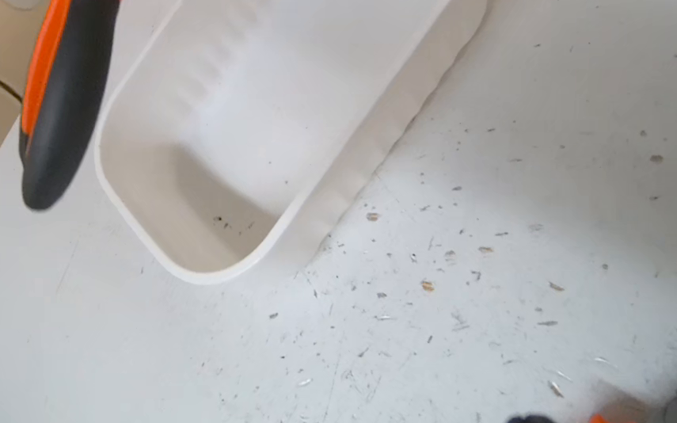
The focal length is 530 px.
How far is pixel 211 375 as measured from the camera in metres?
0.311

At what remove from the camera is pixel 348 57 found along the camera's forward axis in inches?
13.01

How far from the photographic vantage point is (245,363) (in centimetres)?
30.6

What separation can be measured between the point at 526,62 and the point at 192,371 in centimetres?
24.5

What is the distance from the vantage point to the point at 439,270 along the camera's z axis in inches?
11.12

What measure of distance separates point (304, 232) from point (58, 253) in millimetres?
233

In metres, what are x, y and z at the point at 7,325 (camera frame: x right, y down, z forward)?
(-0.261, 0.085, 0.387)

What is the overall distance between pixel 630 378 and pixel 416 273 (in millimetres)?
91

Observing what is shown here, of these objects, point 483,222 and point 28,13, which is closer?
point 483,222

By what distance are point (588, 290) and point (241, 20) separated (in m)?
0.254

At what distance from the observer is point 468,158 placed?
29.2 cm

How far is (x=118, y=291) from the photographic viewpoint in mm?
355

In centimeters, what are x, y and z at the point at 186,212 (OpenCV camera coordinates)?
(-10.1, 0.0, 34.2)

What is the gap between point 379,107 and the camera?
0.264 m

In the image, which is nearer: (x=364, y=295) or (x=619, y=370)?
(x=619, y=370)

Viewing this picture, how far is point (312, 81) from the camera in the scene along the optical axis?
0.335 metres

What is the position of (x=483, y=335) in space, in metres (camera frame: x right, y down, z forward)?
(0.062, 0.051, 0.268)

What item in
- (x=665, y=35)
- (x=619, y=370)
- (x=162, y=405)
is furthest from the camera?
(x=162, y=405)

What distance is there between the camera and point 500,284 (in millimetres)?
271

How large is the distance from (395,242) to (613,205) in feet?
0.315

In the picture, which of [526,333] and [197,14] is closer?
[526,333]

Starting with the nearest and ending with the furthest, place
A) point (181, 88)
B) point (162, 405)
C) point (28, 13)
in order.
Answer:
point (162, 405), point (181, 88), point (28, 13)

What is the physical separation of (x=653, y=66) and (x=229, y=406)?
264mm
